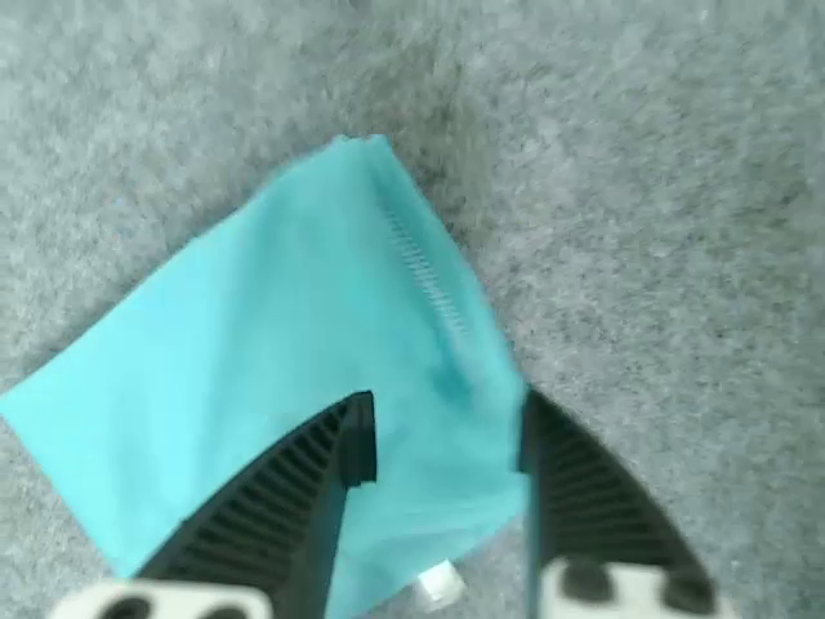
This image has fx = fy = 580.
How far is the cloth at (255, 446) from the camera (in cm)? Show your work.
True size ≈ 17.7 cm
Opposite edges: (106, 555), (479, 285)
Size in the image = √((479 - 106)² + (555 - 285)²) = 460 px
Depth = focal length · true size / size in the image = 580 · 17.7 / 460 = 22.3 cm
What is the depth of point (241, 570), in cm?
8.1
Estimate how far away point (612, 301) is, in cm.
21.8
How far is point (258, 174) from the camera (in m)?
0.222
